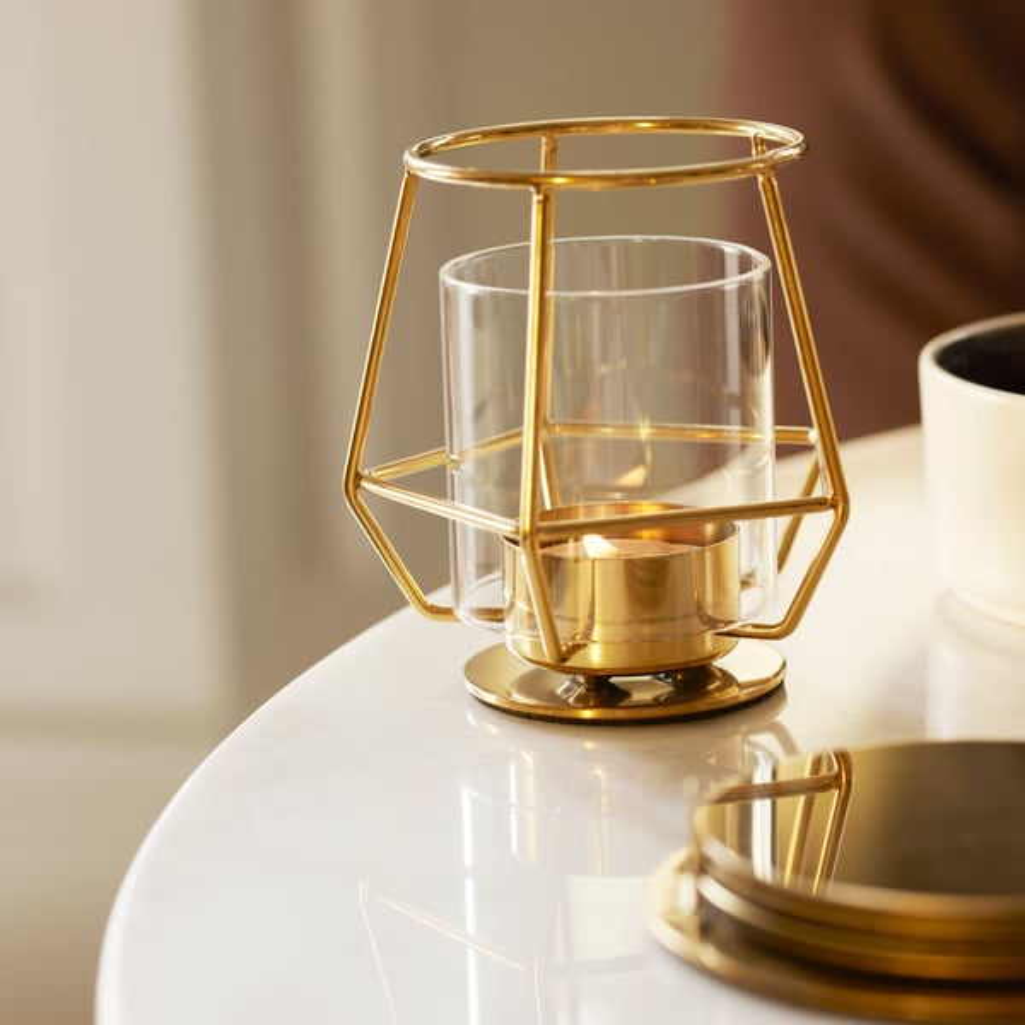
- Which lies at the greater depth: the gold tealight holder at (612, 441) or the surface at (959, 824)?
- The gold tealight holder at (612, 441), I'd say.
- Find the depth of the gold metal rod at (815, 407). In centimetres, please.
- It's about 47 centimetres away.
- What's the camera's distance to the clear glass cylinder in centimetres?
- That's 51 centimetres.
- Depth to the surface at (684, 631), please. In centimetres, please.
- 48 centimetres.
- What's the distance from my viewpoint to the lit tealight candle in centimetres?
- That's 48 centimetres.
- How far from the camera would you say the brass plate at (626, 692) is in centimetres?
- That's 48 centimetres.
